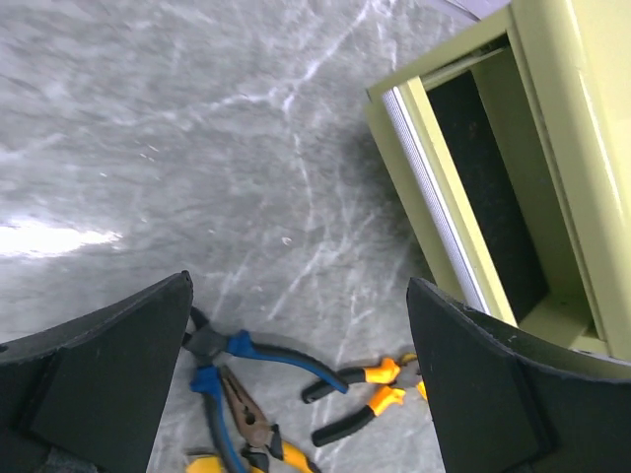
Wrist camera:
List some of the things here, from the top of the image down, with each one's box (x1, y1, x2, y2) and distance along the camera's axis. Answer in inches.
1. beige metal box: [366, 0, 631, 360]; 13.0 in
2. blue handled pliers: [182, 307, 348, 473]; 10.9 in
3. orange and black pliers: [302, 354, 427, 446]; 14.0 in
4. orange and black pliers: [219, 366, 320, 473]; 11.7 in

